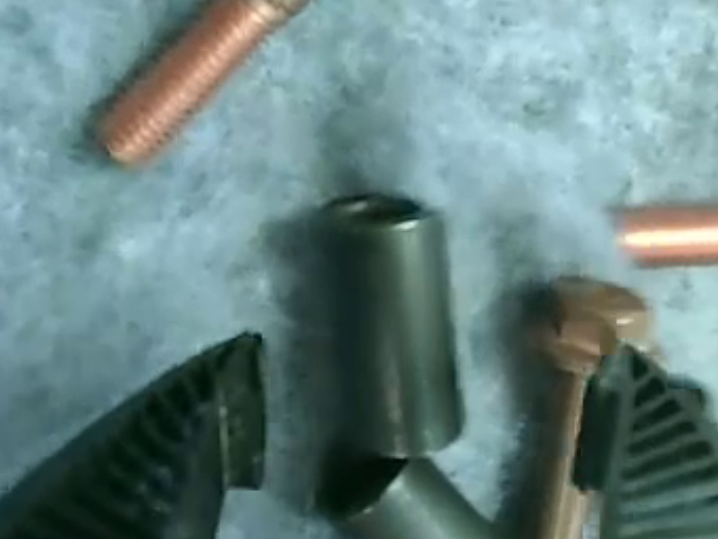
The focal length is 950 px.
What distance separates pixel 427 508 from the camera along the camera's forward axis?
14.0 cm

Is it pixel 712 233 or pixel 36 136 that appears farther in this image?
pixel 712 233

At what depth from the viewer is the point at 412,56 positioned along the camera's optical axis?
5.32 inches

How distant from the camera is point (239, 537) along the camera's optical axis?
14.8cm

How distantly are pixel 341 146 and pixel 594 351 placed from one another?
0.047 metres

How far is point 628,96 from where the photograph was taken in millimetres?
146

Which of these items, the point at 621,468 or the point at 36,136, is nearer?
the point at 621,468

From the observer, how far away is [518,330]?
5.96 inches

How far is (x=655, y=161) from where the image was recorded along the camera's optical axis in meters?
0.150

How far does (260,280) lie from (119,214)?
0.073ft

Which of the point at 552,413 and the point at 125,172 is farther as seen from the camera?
the point at 552,413

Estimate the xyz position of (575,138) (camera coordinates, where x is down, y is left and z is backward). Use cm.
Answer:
(-2.0, -3.3, -14.5)

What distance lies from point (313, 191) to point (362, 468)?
4.1 cm

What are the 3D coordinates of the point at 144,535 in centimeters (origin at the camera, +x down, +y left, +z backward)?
(2.5, 2.0, -9.2)

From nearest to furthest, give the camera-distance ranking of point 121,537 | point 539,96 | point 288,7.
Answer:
point 121,537, point 288,7, point 539,96

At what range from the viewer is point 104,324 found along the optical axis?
0.439 feet

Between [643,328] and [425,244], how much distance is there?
0.119ft

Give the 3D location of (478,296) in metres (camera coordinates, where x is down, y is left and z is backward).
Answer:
(0.004, -0.018, -0.148)

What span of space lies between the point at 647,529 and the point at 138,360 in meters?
0.073

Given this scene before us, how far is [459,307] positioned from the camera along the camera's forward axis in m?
0.148

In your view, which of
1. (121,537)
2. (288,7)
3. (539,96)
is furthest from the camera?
(539,96)

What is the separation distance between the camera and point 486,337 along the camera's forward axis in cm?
15.0

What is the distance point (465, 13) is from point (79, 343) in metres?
0.072
